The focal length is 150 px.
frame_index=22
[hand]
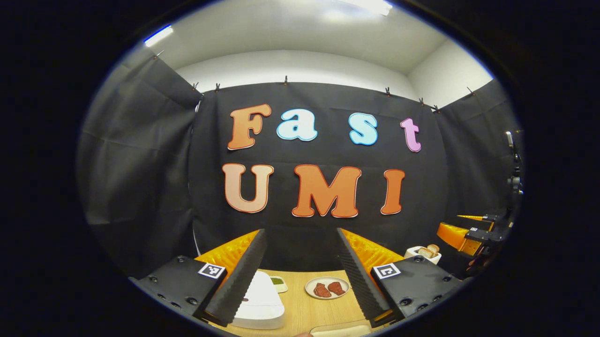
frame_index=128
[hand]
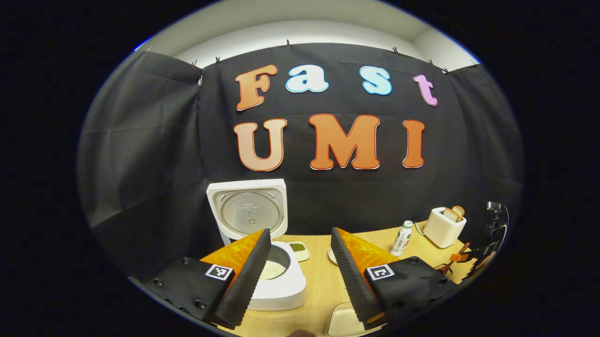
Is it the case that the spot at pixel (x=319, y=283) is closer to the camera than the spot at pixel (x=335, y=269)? yes
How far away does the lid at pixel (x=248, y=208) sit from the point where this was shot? 0.435 m
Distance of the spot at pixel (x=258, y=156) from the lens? 0.813 m
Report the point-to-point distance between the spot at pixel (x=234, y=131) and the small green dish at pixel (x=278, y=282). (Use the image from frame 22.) 1.022 m
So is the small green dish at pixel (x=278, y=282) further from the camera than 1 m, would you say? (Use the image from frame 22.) no
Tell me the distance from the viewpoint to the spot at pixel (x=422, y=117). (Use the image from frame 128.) 0.594 m
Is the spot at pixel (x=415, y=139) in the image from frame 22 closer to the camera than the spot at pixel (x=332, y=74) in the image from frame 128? no
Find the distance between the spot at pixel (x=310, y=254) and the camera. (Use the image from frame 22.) 0.741 m
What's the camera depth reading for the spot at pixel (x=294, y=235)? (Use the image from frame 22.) 0.761 m
